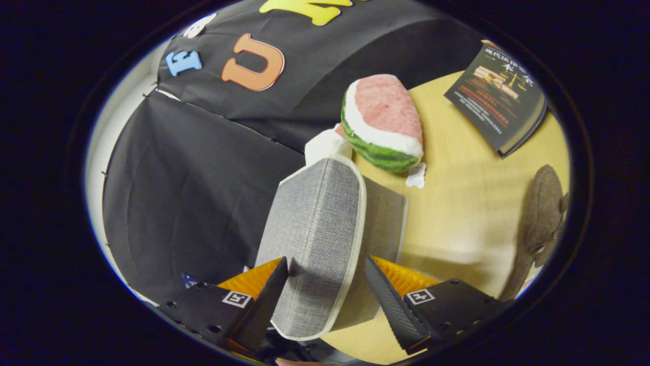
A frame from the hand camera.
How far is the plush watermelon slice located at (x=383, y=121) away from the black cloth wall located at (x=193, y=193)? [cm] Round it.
Looks like 104 cm.
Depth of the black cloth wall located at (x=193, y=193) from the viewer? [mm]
721 mm from the camera.
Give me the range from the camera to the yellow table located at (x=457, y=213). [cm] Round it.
I'd estimate 19 cm.
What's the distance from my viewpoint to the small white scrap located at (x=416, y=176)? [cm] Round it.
29 cm, roughly.
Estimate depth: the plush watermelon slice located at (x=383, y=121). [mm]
240 mm, roughly.
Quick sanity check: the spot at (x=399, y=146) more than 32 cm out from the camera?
no
